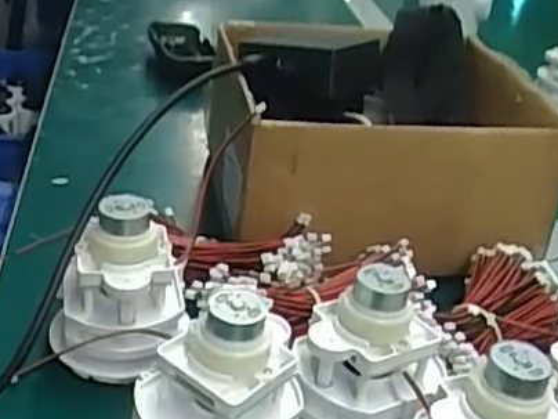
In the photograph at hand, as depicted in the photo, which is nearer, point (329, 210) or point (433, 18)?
point (329, 210)

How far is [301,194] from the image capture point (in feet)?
1.531

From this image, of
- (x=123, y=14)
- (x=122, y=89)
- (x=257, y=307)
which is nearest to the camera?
(x=257, y=307)

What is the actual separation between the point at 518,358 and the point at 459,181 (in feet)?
0.585

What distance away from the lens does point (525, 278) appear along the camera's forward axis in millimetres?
456

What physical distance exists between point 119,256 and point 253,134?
0.105 m

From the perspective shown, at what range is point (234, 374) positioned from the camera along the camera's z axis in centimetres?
32.0

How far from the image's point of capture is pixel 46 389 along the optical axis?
1.283ft

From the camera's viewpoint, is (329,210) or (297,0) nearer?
(329,210)

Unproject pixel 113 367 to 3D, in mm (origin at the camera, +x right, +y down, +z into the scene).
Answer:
(-79, 75, 384)

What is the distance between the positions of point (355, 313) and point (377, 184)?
0.137 meters

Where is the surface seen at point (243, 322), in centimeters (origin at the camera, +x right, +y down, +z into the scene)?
(-1.4, 4.5, 31.9)

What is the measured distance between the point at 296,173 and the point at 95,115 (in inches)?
10.21

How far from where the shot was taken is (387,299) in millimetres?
345

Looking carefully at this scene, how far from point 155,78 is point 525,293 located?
0.447 m

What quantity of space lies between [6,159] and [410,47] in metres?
1.228

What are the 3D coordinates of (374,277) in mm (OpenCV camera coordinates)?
(42, 29, 353)

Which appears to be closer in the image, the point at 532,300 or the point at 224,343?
the point at 224,343

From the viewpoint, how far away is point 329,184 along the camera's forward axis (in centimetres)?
46.4

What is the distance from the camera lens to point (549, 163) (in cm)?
48.6

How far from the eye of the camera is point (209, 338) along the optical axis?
1.061ft

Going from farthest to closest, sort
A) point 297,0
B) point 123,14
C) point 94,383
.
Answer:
point 297,0, point 123,14, point 94,383

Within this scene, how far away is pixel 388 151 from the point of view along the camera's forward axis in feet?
1.499
